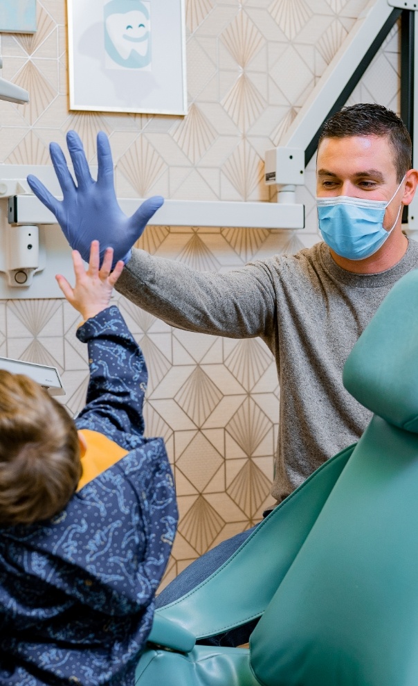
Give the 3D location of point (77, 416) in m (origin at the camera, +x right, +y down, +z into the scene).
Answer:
(-0.18, 0.10, 1.02)

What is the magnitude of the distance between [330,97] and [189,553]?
1.31 m

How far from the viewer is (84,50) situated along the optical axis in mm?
1890

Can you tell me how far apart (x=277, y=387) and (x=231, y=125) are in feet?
2.42

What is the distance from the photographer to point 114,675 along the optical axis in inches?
34.0

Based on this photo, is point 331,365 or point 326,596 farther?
point 331,365

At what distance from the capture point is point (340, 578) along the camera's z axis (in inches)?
36.3

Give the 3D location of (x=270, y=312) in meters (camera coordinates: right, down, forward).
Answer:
(0.13, -0.06, 1.60)

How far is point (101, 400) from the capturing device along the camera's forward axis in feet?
3.26

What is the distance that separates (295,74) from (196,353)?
83cm

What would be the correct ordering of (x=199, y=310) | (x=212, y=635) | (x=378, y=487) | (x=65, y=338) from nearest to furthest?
1. (x=378, y=487)
2. (x=212, y=635)
3. (x=199, y=310)
4. (x=65, y=338)

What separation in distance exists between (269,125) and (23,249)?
2.54 ft

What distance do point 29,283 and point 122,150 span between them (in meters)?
0.42

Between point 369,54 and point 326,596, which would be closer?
point 326,596

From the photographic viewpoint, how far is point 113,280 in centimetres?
107

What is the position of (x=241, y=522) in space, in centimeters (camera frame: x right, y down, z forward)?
(9, 51, 216)

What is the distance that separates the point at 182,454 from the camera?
207 cm

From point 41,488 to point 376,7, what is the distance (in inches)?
72.1

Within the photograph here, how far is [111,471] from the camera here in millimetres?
872

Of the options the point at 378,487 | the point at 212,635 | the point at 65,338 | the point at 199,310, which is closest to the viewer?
the point at 378,487

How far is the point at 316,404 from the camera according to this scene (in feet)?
5.03

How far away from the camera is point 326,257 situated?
1.63 metres

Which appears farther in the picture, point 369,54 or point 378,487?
point 369,54
